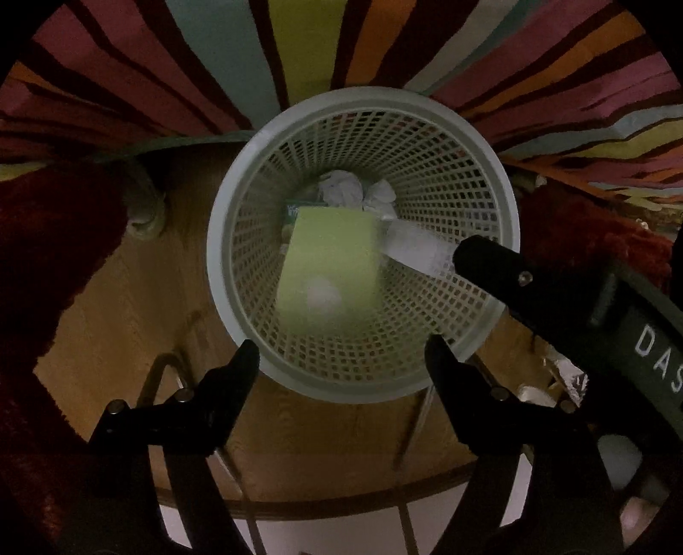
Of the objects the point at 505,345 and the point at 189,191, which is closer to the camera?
the point at 189,191

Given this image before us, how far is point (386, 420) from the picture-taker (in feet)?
1.758

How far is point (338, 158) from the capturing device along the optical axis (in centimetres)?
28.1

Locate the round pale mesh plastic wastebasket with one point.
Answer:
[239, 201]

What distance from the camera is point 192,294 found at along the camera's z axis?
0.388 m

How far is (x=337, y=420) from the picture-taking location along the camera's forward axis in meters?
0.513

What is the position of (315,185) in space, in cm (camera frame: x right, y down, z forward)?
(-3.3, -11.8, 32.0)

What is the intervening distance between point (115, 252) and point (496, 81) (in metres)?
0.550

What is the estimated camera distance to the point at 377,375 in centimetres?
23.2

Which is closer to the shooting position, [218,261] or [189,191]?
[218,261]

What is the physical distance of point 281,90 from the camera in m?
0.138

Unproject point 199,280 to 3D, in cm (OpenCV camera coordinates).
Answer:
(-23.2, 0.6, 38.4)

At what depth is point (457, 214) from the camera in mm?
252

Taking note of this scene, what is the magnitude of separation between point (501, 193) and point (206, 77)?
231 mm

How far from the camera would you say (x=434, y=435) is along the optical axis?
0.577m

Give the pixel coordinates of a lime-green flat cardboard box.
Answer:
(329, 269)

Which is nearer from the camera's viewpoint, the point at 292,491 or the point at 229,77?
the point at 229,77

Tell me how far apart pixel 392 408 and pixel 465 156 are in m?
0.524

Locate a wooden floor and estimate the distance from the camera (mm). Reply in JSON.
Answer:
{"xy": [128, 299], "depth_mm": 365}

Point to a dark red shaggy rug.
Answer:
[51, 239]

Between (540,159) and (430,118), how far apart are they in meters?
0.194
